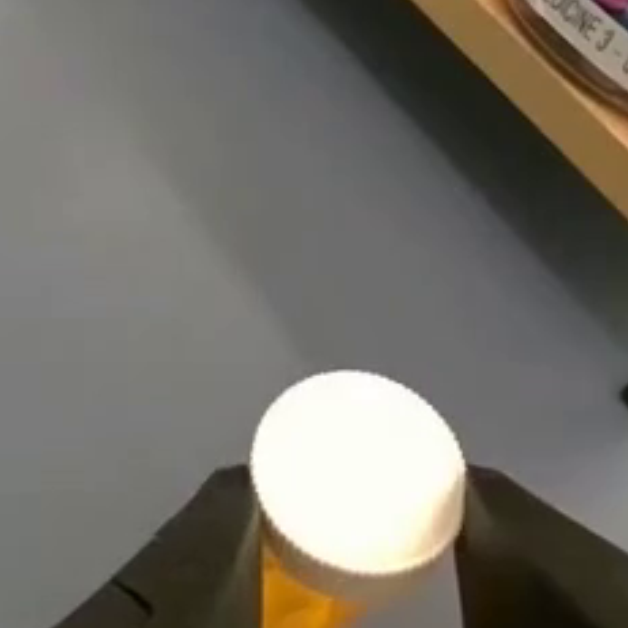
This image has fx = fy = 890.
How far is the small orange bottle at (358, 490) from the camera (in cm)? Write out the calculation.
True size ≈ 2.8 cm
Edges: (352, 370), (365, 609)
Apparent size = √((365 − 352)² + (609 − 370)²) = 239 px
Distance from the camera = focal length × true size ÷ apparent size = 890 × 2.8 ÷ 239 = 10.4 cm
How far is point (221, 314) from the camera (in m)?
0.181
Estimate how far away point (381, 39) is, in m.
0.235
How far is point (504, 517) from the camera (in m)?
0.091
